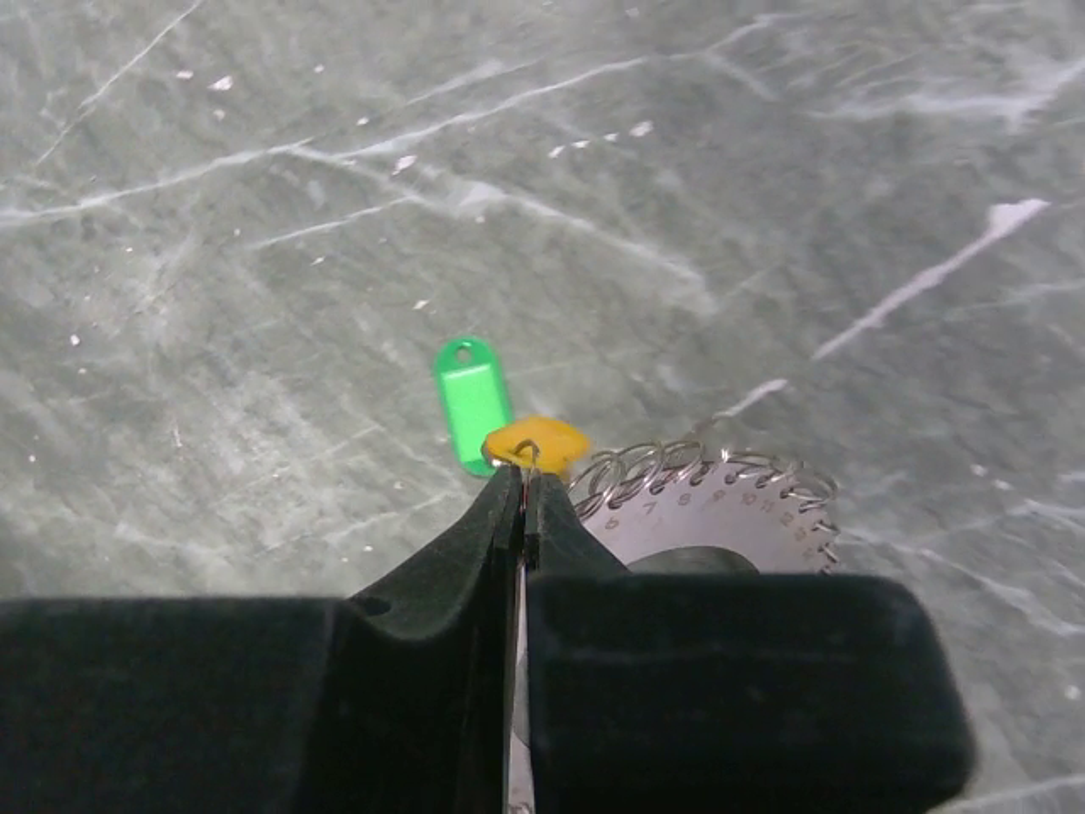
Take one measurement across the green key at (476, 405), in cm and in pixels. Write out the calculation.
True size ≈ 2.2 cm
Endpoints: (446, 414), (507, 398)
Size in pixels = sqrt((507 - 446)^2 + (414 - 398)^2) = 63 px
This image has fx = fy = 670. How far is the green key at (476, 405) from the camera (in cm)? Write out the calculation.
Distance from the camera = focal length * true size / size in pixels = 670 * 2.2 / 63 = 23.4 cm
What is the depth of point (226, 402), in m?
0.23
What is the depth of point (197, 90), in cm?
22.6
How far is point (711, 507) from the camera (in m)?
0.23
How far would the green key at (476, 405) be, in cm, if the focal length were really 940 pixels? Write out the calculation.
Distance from the camera = focal length * true size / size in pixels = 940 * 2.2 / 63 = 32.8 cm
